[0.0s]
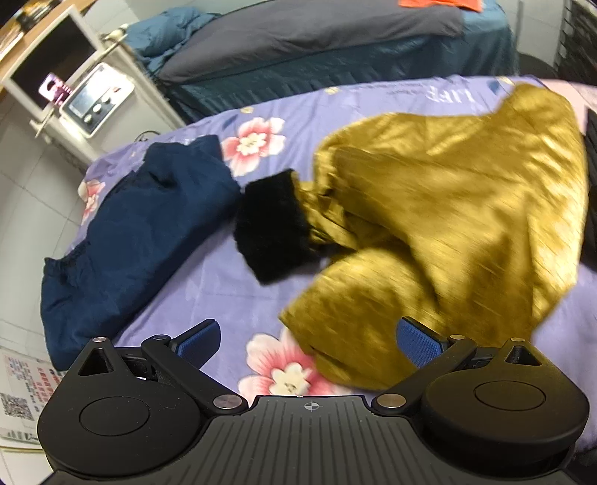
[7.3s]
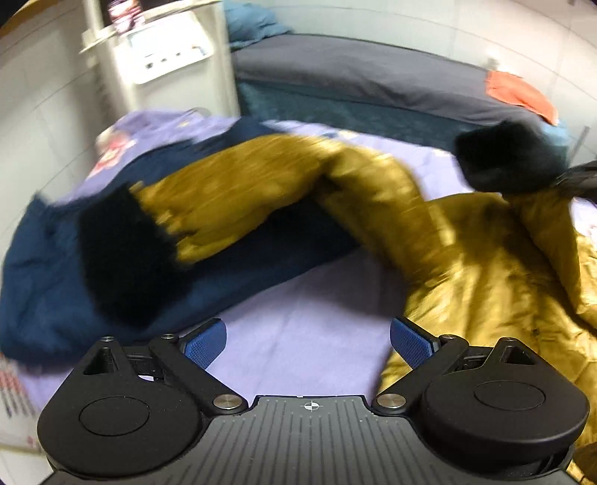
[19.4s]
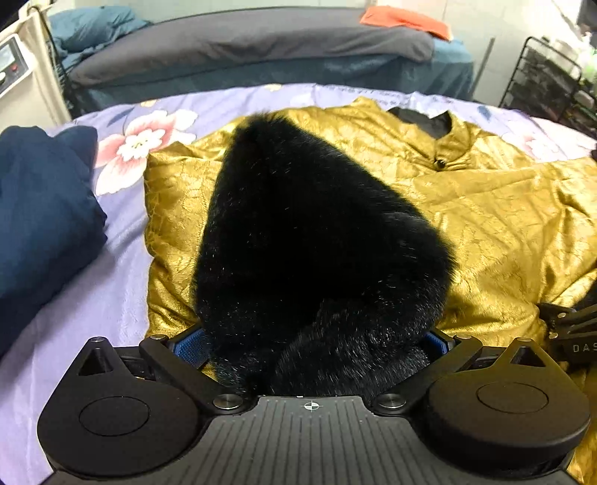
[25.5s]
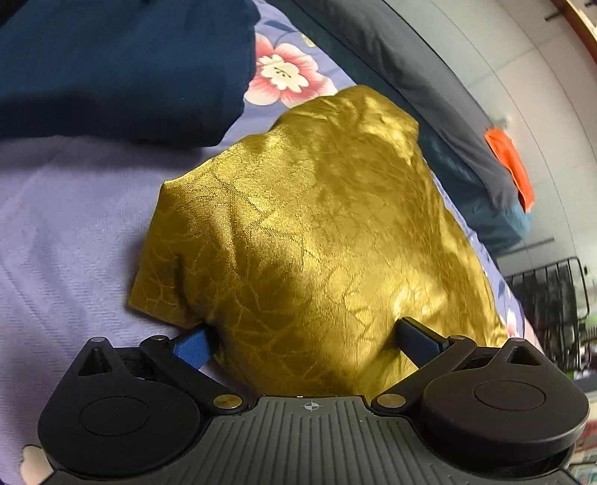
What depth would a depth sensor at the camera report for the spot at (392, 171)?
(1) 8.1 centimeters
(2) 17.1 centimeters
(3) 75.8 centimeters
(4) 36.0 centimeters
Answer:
(2)
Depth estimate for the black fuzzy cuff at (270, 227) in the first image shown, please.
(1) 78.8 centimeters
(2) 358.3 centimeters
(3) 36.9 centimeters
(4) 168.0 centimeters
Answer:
(3)
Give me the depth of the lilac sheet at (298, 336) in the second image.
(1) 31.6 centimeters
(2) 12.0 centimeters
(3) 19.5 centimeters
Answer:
(1)
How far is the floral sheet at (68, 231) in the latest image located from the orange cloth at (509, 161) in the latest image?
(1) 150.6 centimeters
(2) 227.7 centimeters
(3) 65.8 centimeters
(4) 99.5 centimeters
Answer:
(4)
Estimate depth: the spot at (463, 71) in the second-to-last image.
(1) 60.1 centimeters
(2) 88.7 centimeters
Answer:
(1)
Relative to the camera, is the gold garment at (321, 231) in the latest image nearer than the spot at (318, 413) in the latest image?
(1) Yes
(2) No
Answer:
(2)
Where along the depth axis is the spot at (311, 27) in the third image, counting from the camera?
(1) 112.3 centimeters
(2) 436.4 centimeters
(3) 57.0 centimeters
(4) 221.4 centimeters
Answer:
(3)
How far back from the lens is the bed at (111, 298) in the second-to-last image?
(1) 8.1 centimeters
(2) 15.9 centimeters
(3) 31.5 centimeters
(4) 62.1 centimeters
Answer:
(2)
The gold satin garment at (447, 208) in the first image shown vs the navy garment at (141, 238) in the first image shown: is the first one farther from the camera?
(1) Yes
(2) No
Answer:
(2)
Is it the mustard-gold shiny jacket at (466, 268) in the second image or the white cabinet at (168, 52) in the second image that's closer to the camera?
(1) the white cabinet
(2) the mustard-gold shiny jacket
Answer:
(2)
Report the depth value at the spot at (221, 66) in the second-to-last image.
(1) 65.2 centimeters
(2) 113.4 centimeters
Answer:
(1)
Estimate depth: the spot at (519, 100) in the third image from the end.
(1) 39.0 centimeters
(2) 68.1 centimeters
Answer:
(2)
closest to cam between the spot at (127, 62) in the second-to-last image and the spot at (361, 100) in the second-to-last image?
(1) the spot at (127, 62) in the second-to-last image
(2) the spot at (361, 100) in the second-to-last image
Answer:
(2)
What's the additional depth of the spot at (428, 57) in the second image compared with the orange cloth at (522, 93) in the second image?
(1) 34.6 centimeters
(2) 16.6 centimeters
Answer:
(1)
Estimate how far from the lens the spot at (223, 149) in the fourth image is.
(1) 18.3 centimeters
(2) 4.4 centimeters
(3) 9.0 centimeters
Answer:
(1)
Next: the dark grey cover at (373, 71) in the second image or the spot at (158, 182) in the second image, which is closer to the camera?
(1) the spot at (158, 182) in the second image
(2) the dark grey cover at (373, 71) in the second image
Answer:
(1)
